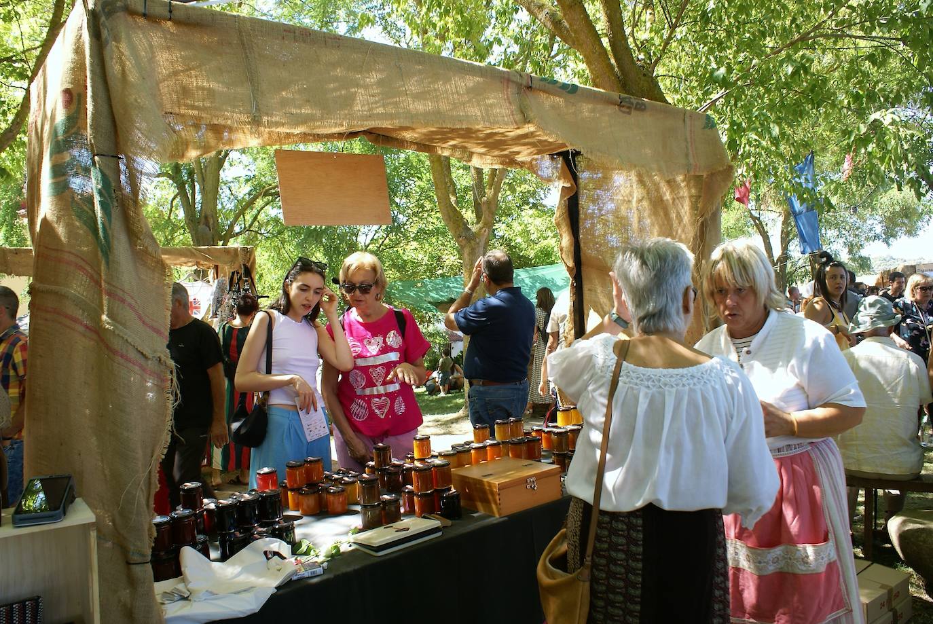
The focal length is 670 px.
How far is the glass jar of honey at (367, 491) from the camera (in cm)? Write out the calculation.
Edges: (368, 474), (368, 505)
Real size ~ 10.6 cm
Size in the image = 505 - 474 = 31 px
Distance from the camera = focal length * real size / size in the image = 670 * 10.6 / 31 = 229.1 cm
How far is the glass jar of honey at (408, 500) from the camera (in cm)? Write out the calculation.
Edges: (407, 485), (408, 514)
Real size ~ 10.7 cm
Size in the image = sqrt((408 - 407)**2 + (514 - 485)**2) = 29 px
Distance from the camera = focal length * real size / size in the image = 670 * 10.7 / 29 = 247.2 cm
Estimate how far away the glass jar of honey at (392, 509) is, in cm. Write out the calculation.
Edges: (390, 494), (393, 523)
Real size ~ 10.1 cm
Size in the image = sqrt((393 - 390)**2 + (523 - 494)**2) = 29 px
Distance from the camera = focal length * real size / size in the image = 670 * 10.1 / 29 = 233.3 cm
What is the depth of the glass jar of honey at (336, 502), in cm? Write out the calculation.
Edges: (336, 485), (336, 515)
Real size ~ 11.2 cm
Size in the image = 515 - 485 = 30 px
Distance from the camera = focal length * real size / size in the image = 670 * 11.2 / 30 = 250.1 cm
